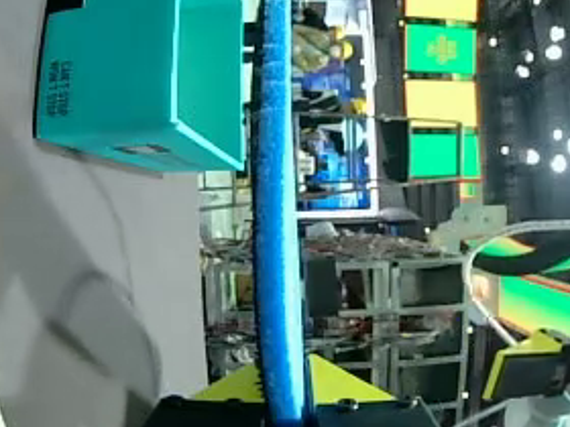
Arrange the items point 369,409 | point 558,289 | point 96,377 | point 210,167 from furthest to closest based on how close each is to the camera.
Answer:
point 558,289
point 210,167
point 96,377
point 369,409

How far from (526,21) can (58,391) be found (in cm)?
703.4

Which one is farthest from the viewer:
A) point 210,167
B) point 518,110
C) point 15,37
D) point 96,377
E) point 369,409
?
point 518,110

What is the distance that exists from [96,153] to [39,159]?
0.091 m

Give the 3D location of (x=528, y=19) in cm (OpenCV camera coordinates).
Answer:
(365.0, -294.8, 529.3)

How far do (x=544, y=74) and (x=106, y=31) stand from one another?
20.971 feet

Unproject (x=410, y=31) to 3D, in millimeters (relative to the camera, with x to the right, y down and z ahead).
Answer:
(1952, -2885, 6187)

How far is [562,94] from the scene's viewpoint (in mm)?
4779

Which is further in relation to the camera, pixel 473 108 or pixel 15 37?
pixel 473 108

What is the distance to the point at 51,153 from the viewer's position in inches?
14.85

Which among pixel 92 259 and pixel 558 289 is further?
pixel 558 289

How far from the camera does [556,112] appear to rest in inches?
194.76

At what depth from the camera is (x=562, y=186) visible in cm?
486.0

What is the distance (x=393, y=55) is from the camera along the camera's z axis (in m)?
6.245

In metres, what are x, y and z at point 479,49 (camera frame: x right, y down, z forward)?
(3.146, -2.677, 6.164)

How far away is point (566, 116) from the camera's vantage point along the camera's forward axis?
4.738m

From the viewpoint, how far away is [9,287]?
304 mm

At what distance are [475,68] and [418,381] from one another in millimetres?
5643

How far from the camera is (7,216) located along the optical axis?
30.5 cm

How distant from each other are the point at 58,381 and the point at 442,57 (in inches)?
275.42

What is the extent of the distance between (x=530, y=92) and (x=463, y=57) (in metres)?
1.280

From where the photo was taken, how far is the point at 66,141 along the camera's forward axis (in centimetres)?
36.3

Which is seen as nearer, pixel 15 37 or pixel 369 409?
pixel 369 409
